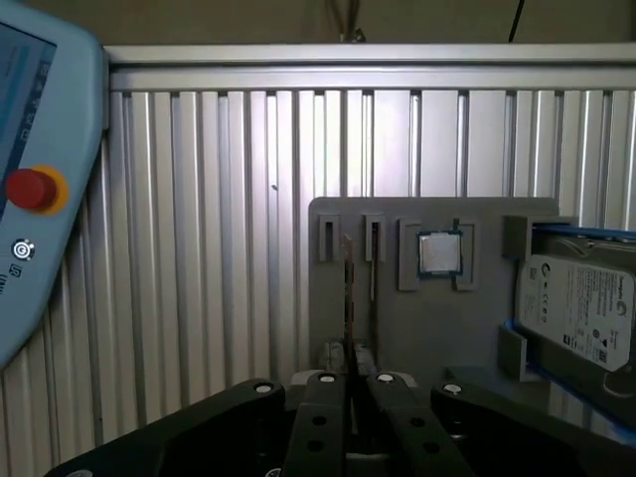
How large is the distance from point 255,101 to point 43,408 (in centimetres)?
32.7

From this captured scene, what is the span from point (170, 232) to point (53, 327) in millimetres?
134

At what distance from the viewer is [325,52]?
31.2cm

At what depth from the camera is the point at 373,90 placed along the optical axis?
318 mm

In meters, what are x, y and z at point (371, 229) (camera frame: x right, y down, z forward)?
(0.040, -0.011, 0.299)

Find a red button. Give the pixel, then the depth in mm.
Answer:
(30, 189), 275 mm

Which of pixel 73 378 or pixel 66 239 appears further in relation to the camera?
pixel 73 378

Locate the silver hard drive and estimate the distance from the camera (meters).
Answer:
[581, 309], 0.242 meters

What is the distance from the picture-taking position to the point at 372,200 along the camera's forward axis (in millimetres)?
319

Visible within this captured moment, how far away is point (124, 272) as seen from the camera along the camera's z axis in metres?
0.331

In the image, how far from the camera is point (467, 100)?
0.318 metres

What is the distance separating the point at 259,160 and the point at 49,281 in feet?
0.623

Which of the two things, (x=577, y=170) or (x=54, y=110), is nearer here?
(x=54, y=110)

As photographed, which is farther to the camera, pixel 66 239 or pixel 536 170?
pixel 536 170

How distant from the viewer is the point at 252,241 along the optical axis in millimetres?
329

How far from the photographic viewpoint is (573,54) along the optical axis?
311 millimetres

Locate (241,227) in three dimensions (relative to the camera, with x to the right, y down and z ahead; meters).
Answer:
(-0.064, -0.013, 0.328)

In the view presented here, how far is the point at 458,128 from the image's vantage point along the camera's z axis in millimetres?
320

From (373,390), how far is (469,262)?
23.1 centimetres

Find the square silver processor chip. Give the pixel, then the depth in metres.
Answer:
(439, 254), 0.310 metres
